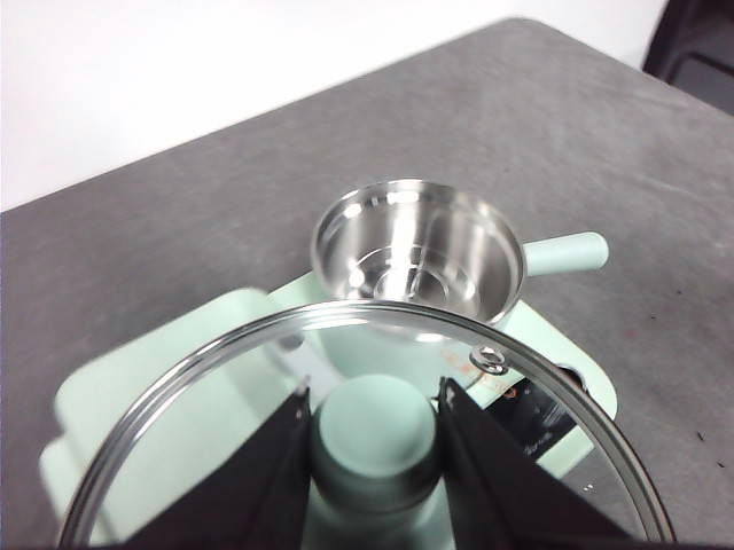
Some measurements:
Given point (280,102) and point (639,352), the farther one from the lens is point (280,102).
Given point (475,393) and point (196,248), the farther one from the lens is point (196,248).
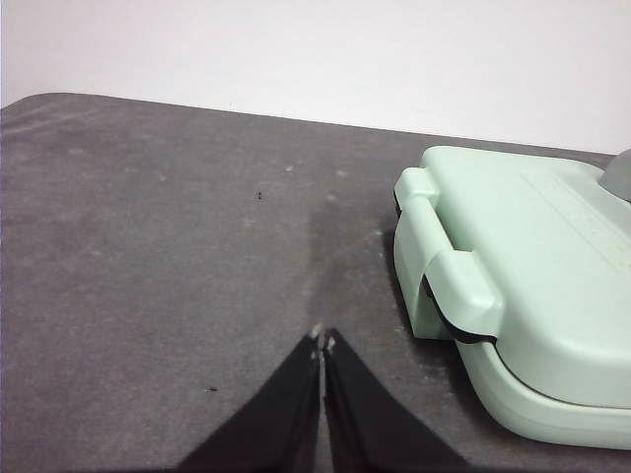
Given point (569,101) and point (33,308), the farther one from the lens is point (569,101).
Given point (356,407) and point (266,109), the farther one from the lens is point (266,109).
